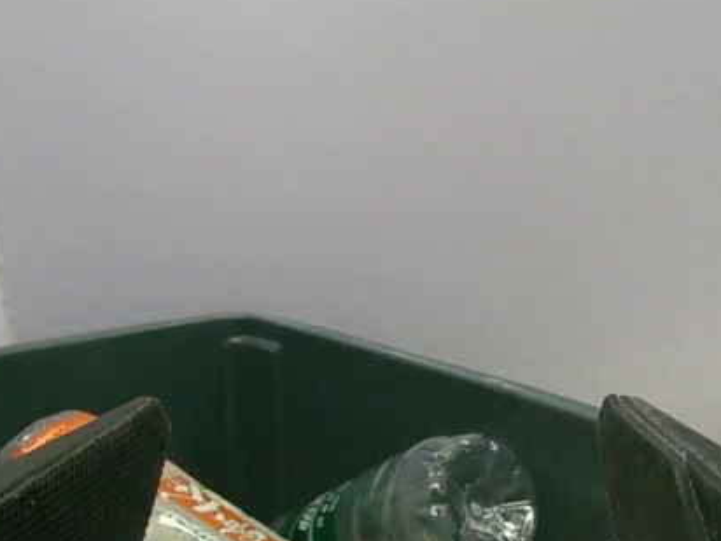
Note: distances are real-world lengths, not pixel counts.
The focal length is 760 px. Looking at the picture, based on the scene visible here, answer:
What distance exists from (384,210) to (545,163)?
12.4 centimetres

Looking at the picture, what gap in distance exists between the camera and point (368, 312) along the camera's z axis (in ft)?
1.919

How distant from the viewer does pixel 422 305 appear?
56.2cm

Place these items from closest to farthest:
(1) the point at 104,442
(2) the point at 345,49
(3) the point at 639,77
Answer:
(1) the point at 104,442
(3) the point at 639,77
(2) the point at 345,49

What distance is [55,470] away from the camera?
0.349 feet

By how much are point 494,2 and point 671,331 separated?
0.249m

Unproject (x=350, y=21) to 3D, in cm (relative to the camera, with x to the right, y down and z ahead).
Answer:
(-0.6, -17.6, 55.4)

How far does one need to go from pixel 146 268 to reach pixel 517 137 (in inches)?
13.90

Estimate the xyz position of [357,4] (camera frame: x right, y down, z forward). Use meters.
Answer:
(-0.001, -0.187, 0.549)

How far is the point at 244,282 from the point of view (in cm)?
63.6

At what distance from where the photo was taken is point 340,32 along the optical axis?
56.0cm

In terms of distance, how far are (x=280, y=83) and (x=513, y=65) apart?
18.5 centimetres

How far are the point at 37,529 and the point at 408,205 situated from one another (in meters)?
0.467

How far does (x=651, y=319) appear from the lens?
50.3 cm

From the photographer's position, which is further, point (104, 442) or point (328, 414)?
point (328, 414)

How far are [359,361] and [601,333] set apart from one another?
0.180 metres

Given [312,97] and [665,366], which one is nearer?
[665,366]

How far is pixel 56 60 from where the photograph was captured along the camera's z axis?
685 millimetres

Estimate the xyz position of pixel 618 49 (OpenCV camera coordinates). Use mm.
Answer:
(166, -141, 484)

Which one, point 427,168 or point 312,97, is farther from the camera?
point 312,97

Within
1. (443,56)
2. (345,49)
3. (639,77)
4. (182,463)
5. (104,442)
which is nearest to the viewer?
(104,442)

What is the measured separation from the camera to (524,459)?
1.105 feet

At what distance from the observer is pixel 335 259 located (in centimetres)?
59.1
